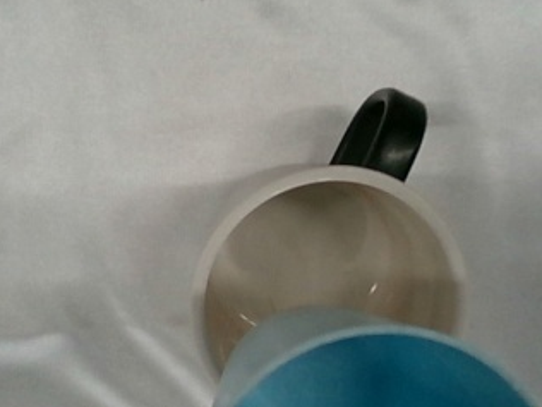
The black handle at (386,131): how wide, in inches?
From the image, the width of the black handle at (386,131) is estimated at 1.1 in.

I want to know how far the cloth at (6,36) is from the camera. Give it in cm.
The range from the camera to the cloth at (6,36) is 28.4 cm.

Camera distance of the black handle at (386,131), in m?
The black handle at (386,131) sits 0.259 m from the camera.

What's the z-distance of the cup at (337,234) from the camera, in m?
The cup at (337,234) lies at roughly 0.293 m from the camera.

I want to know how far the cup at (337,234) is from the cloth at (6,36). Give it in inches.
The vector from the cup at (337,234) to the cloth at (6,36) has a length of 6.5 in.

